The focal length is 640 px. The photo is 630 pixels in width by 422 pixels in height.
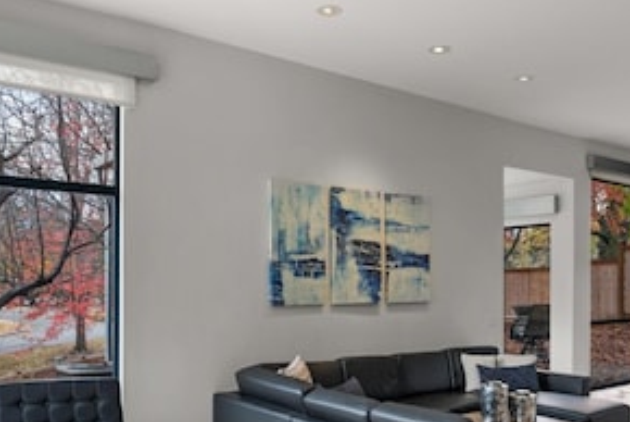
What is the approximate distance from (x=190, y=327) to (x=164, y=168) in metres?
1.20

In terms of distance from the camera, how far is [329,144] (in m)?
5.77

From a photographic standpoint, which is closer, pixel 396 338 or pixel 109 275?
pixel 109 275

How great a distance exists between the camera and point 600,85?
605 cm

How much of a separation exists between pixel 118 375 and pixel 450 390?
307 cm

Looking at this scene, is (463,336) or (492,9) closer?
(492,9)

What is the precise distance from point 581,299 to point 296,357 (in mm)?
4318

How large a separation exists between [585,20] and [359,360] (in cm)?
312

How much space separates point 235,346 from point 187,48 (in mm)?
2330

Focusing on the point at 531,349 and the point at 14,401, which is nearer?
the point at 14,401

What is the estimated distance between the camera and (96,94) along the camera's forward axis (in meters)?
4.47

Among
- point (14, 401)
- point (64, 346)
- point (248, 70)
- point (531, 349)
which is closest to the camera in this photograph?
point (14, 401)

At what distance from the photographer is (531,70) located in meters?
5.63

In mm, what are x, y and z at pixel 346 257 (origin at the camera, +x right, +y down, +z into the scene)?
(289, 438, 5741)

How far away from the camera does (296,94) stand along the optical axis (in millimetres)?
5599

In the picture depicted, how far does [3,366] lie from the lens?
4.13m

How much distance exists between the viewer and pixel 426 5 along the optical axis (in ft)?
14.4

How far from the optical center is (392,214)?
6.13 metres

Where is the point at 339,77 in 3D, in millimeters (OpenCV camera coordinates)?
(233, -1192, 5916)

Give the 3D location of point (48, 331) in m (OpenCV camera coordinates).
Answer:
(-1.80, 0.83, 4.31)

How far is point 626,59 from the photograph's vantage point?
532 cm

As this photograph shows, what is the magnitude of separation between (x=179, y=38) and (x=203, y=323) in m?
2.16

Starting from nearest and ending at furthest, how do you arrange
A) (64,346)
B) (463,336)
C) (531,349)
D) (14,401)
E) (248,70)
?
(14,401), (64,346), (248,70), (463,336), (531,349)
